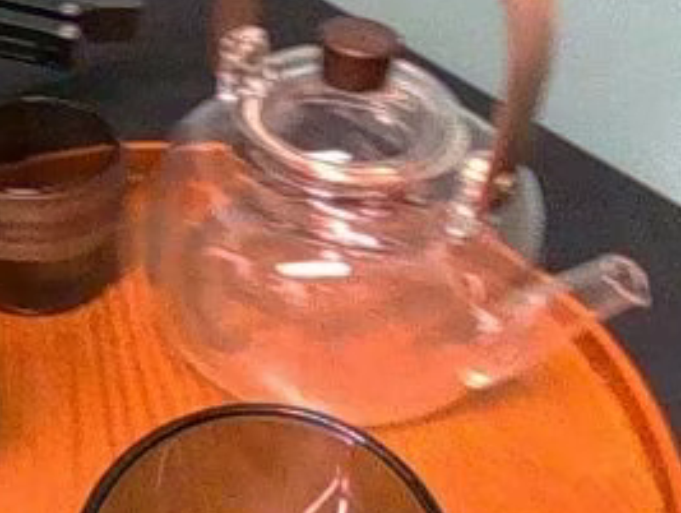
Q1. Which is further into the scene, the point at (457, 215) or the point at (496, 391)?
(A) the point at (457, 215) (B) the point at (496, 391)
A1. B

Q2. Which is further into the scene, the point at (263, 105) or the point at (202, 65)?
(A) the point at (263, 105) (B) the point at (202, 65)
A2. B

Q3. Work out how far the point at (381, 123) is from the camera's viewpoint.
(A) 148 centimeters (B) 34 centimeters (C) 71 centimeters
A3. B

Q4. How far from the camera would you say the point at (353, 333) is?
(A) 69 centimeters (B) 32 centimeters
A4. B

Q5. From the camera, how far is the point at (434, 14)?
(A) 60 centimeters (B) 110 centimeters (C) 379 centimeters (D) 205 centimeters
A5. A

